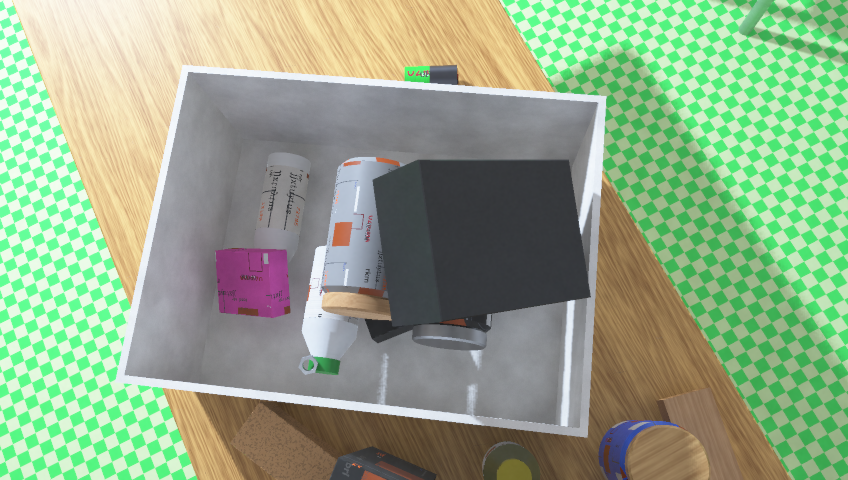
What's the camera's distance to the bottle at (x=282, y=203)? I need it in inches. Answer in a sentence. The camera is 29.6 inches from the bottle at (x=282, y=203).
Compute the norm of the vector from the box at (x=284, y=445) to the bottle at (x=282, y=203). I need it in inches. Answer in a sentence. It's about 9.9 inches.
What distance is there between point (x=304, y=291) and point (x=148, y=13)? I need it in inches. Tell me briefly. 16.5 inches or so.
how much farther is point (x=649, y=213) compared to point (x=378, y=153)
I need it in inches. Answer in a sentence. It's 26.5 inches farther away.
